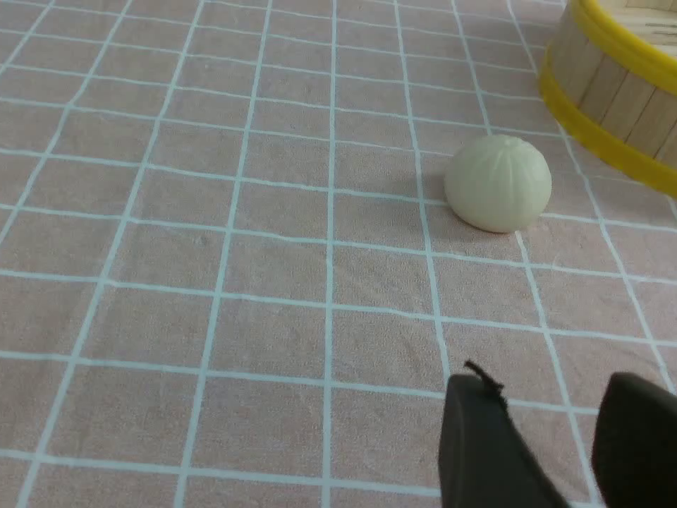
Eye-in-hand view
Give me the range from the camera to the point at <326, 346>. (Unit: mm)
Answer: 256 millimetres, roughly.
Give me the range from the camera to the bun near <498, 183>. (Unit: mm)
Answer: 309 millimetres, roughly.
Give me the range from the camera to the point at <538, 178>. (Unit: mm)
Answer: 309 millimetres, roughly.
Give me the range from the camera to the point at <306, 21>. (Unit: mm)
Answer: 464 millimetres, roughly.
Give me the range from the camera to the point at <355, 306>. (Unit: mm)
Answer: 275 millimetres, roughly.
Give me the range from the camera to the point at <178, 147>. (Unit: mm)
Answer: 334 millimetres, roughly.
